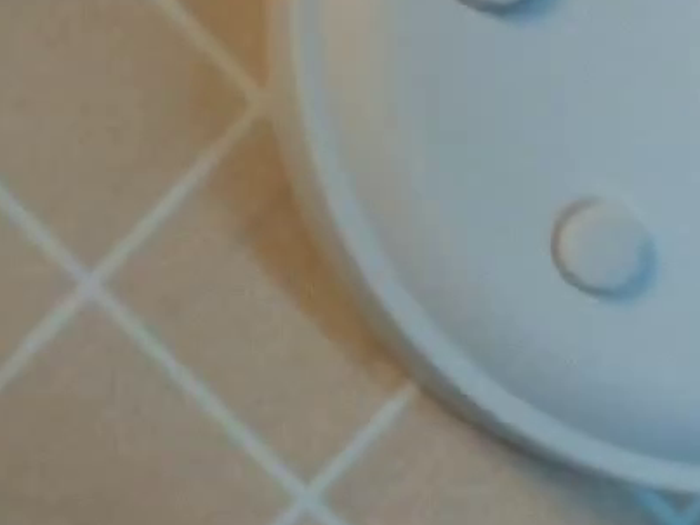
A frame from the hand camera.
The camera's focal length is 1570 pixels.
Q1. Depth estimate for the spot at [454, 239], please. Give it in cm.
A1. 22.3

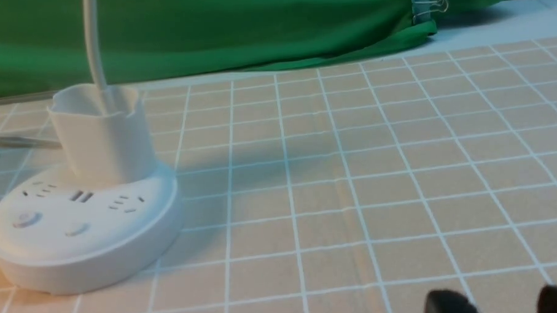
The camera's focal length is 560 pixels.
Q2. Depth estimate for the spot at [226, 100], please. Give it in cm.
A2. 56.8

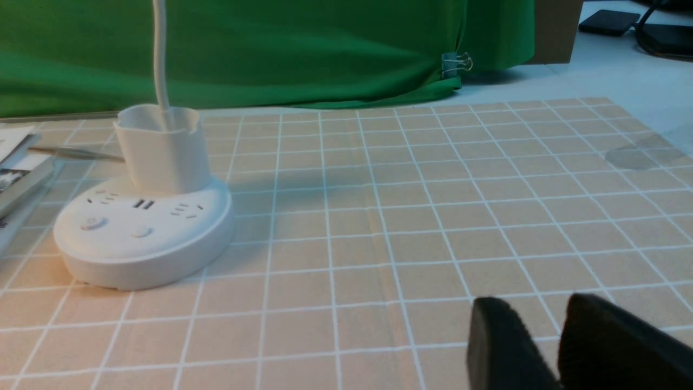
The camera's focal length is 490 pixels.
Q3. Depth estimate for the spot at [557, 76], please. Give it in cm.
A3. 69.1

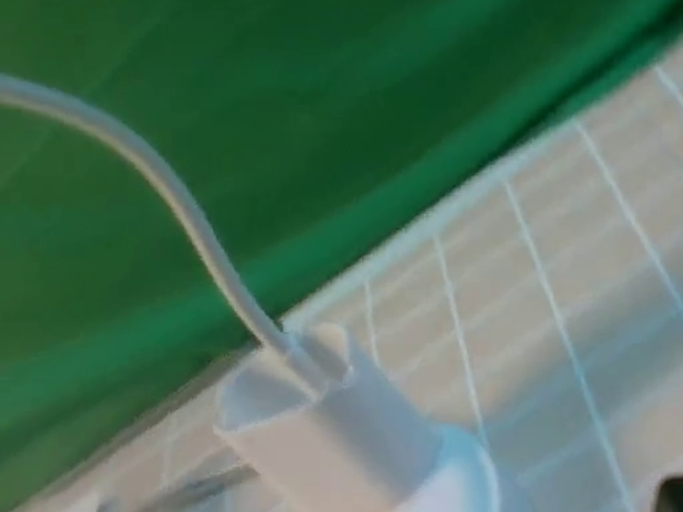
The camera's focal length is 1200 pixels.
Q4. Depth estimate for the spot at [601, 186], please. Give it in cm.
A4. 55.8

